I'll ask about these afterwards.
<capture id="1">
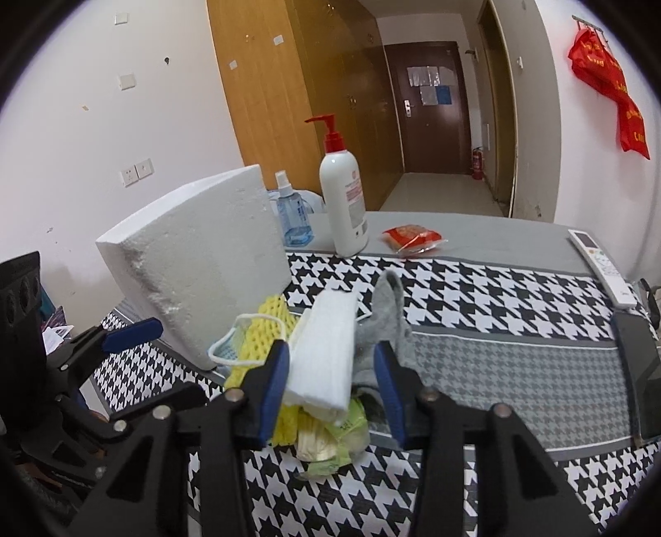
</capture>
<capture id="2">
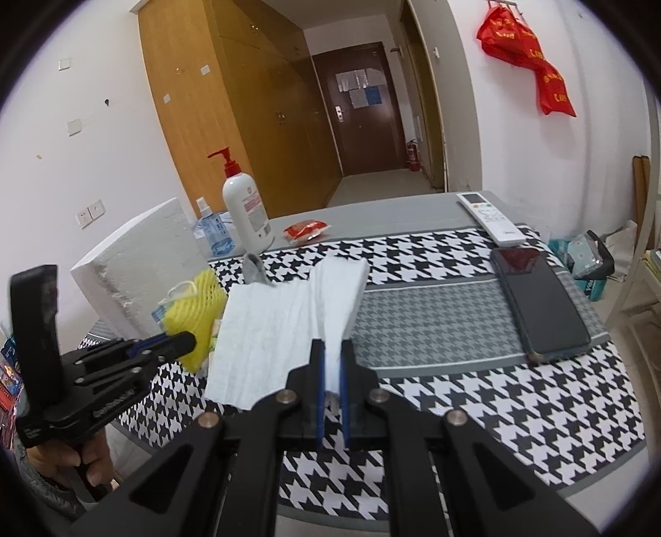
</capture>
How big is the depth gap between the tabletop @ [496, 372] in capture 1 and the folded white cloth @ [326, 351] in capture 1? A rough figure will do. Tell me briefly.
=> By about 4 centimetres.
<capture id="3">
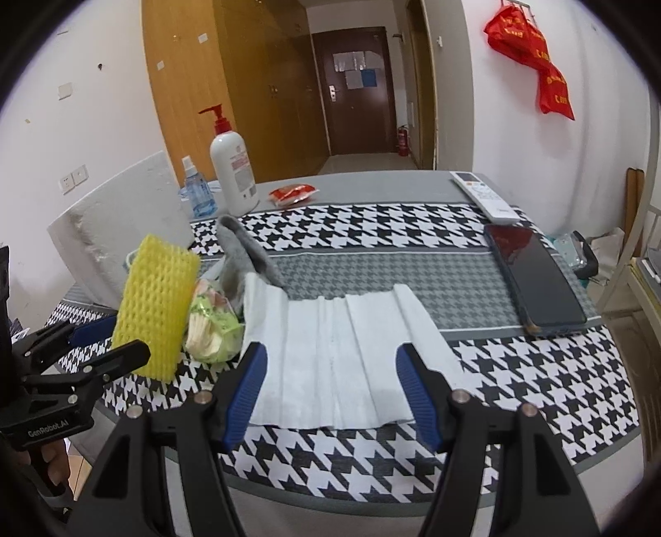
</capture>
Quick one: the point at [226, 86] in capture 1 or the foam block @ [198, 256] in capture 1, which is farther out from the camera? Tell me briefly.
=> My answer is the point at [226, 86] in capture 1.
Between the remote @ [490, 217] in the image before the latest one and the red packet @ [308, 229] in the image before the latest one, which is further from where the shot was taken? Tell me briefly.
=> The red packet sits farther back.
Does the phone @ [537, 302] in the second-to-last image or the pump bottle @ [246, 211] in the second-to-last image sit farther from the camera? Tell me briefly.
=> The pump bottle, it's more distant.
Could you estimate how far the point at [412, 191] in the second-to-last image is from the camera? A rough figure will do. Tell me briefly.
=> Close to 260 centimetres.
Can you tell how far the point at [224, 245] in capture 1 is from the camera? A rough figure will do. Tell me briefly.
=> Somewhere near 23 centimetres.
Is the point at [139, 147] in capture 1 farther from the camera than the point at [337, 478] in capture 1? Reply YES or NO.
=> YES
